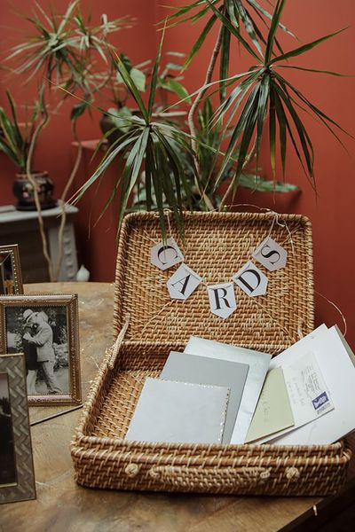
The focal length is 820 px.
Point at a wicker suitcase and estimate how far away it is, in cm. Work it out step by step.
Location: (172, 330)
Opposite edges: (177, 489), (225, 215)
Span in pixels = sqrt((225 - 177)^2 + (489 - 215)^2) = 278 px
Actual span ≈ 54.4 cm
Distance = focal length * actual span / span in pixels = 820 * 54.4 / 278 = 160.5 cm
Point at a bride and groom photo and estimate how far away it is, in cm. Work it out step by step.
Location: (41, 347)
Opposite edges: (29, 307), (55, 395)
Span in pixels = sqrt((55 - 29)^2 + (395 - 307)^2) = 92 px
Actual span ≈ 16.6 cm
Distance = focal length * actual span / span in pixels = 820 * 16.6 / 92 = 148.0 cm
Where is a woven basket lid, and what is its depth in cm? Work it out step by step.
Location: (215, 266)
Opposite edges: (115, 280), (312, 280)
Span in pixels = 312 - 115 = 197 px
Actual span ≈ 39.4 cm
Distance = focal length * actual span / span in pixels = 820 * 39.4 / 197 = 164.0 cm
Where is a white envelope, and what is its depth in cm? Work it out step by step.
Location: (250, 381)
Opposite edges: (217, 341), (245, 439)
Span in pixels = sqrt((245 - 217)^2 + (439 - 341)^2) = 102 px
Actual span ≈ 18.8 cm
Distance = focal length * actual span / span in pixels = 820 * 18.8 / 102 = 151.1 cm
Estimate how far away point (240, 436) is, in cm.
136.2
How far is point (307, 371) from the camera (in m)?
1.424
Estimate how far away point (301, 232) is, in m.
1.632
